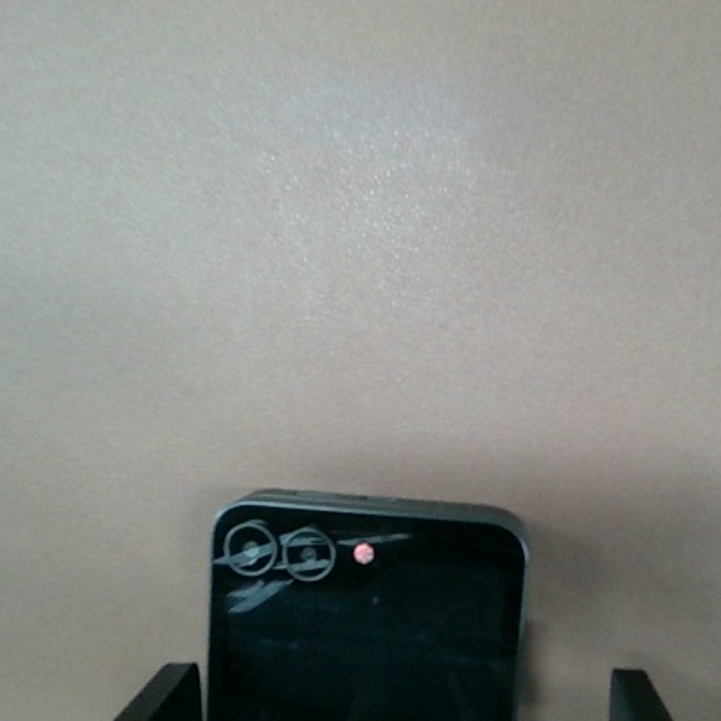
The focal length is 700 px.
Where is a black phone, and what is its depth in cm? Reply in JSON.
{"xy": [367, 614], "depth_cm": 15.4}
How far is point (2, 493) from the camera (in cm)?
17.6
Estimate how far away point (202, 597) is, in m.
0.175
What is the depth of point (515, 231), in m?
0.162
